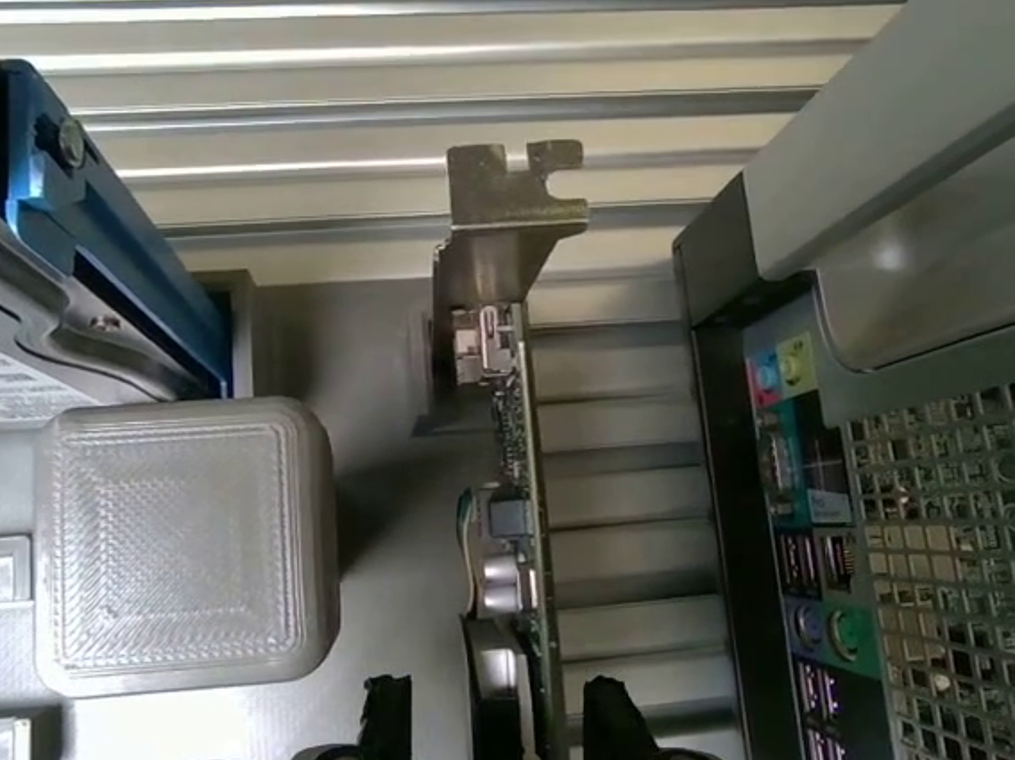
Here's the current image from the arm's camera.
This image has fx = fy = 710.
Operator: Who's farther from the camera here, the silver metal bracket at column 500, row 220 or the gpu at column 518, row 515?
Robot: gpu
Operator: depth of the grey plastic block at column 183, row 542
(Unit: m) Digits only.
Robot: 0.067
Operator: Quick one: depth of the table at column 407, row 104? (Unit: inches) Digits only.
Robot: 9.2
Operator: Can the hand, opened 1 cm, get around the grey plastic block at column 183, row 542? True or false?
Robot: false
